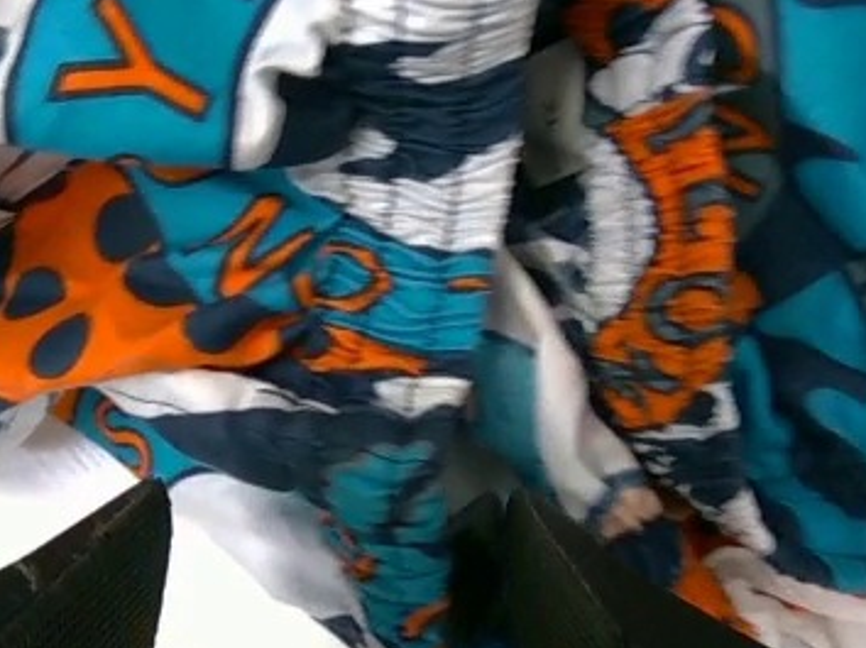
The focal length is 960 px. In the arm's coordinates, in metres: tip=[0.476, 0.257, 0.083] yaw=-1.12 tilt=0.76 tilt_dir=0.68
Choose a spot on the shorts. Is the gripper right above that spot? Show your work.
Shorts: at (424, 536)
Going straight down, the gripper lands at: (333, 505)
Gap right in the picture ≈ 0.016 m
Gap up in the picture ≈ -0.002 m
Picture right, in the arm's axes = (cos(yaw), sin(yaw)) = (cos(-1.12), sin(-1.12)) = (0.436, -0.900)
Picture up, in the arm's axes = (-sin(yaw), cos(yaw)) = (0.900, 0.436)
Move = gap right × picture right + gap up × picture up = 0.016 × (0.436, -0.900) + (-0.002) × (0.900, 0.436) = (0.005, -0.015) m
Target = tip + move = (0.476, 0.257) + (0.005, -0.015) = (0.481, 0.242) m
Distance to move = √(0.005² + (-0.015)²) = 0.016 m
Lined up (within 0.02 m)? 0.016 < 0.02, so yes
